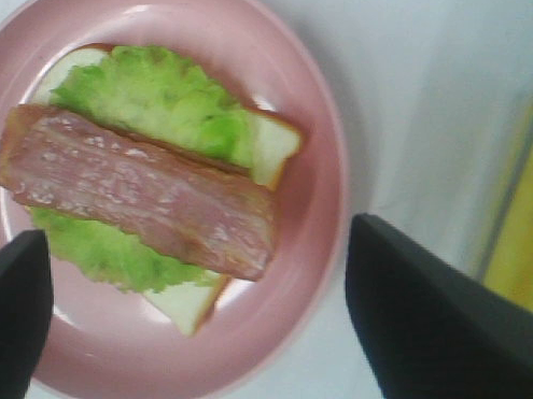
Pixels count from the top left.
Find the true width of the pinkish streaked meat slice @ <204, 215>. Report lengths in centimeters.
About 4.3 cm across.
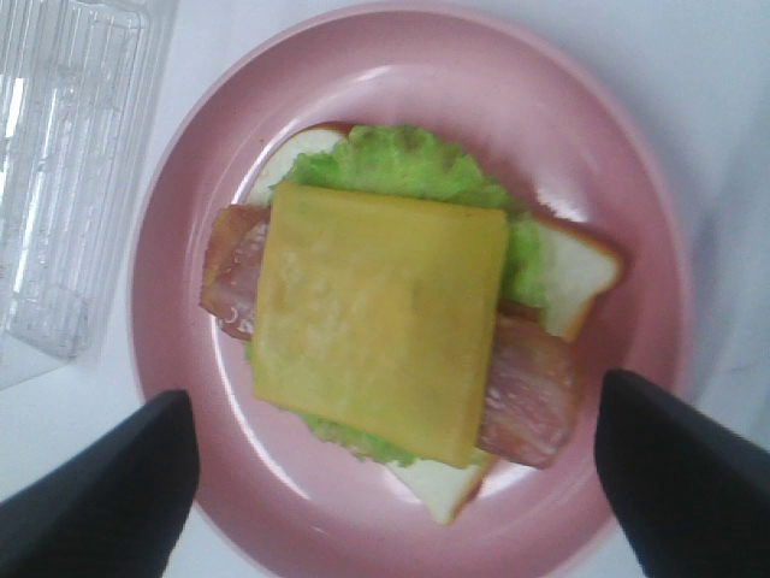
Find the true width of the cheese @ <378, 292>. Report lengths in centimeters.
About 8.2 cm across.
